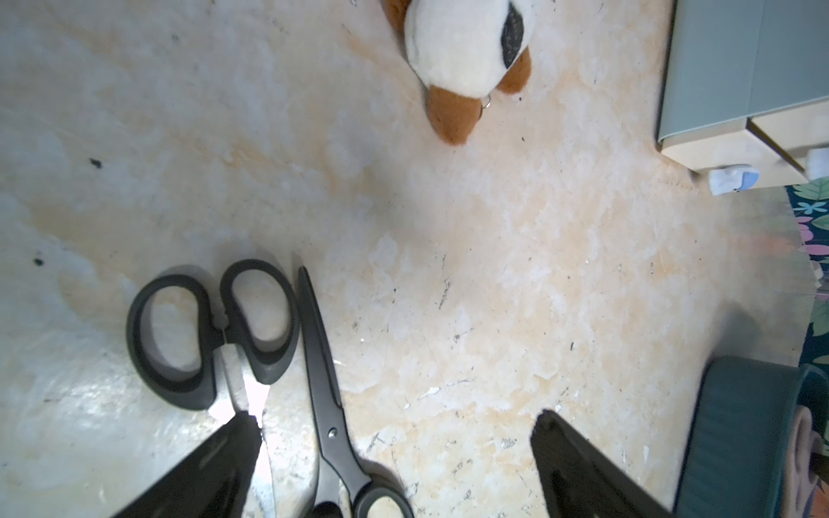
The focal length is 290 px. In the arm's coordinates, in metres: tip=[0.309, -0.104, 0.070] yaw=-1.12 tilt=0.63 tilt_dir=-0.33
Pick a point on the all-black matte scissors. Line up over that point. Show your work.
All-black matte scissors: at (367, 488)
Going straight down, the gripper lands at: (351, 362)
Offset right in the picture ≈ 0.005 m
Offset up in the picture ≈ -0.059 m
Picture right, in the arm's axes = (cos(yaw), sin(yaw)) = (cos(-1.12), sin(-1.12)) = (0.436, -0.900)
Picture up, in the arm's axes = (-sin(yaw), cos(yaw)) = (0.900, 0.436)
Move = offset right * picture right + offset up * picture up = 0.005 * (0.436, -0.900) + (-0.059) * (0.900, 0.436) = (-0.051, -0.030) m
Target = tip + move = (0.309, -0.104) + (-0.051, -0.030) = (0.258, -0.134) m
Distance to move = sqrt((-0.051)^2 + (-0.030)^2) = 0.059 m
Lined up before the move (within 0.02 m)? 0.059 >= 0.02, so no
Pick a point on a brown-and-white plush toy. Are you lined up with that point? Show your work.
Brown-and-white plush toy: at (467, 52)
Going straight down, the gripper lands at: (351, 362)
Offset right in the picture ≈ 0.042 m
Offset up in the picture ≈ 0.135 m
Picture right, in the arm's axes = (cos(yaw), sin(yaw)) = (cos(-1.12), sin(-1.12)) = (0.436, -0.900)
Picture up, in the arm's axes = (-sin(yaw), cos(yaw)) = (0.900, 0.436)
Move = offset right * picture right + offset up * picture up = 0.042 * (0.436, -0.900) + 0.135 * (0.900, 0.436) = (0.140, 0.021) m
Target = tip + move = (0.309, -0.104) + (0.140, 0.021) = (0.449, -0.083) m
Distance to move = sqrt(0.140^2 + 0.021^2) = 0.142 m
Lined up (within 0.02 m)? 0.142 >= 0.02, so no
